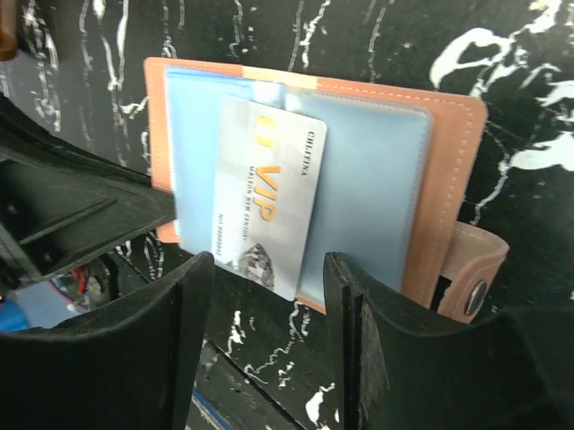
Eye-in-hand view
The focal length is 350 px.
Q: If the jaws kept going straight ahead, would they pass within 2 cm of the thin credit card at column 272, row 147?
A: nope
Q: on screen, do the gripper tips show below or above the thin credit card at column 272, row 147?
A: below
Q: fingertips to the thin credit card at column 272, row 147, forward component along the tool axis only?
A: about 3.3 cm
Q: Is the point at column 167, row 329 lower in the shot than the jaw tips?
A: yep
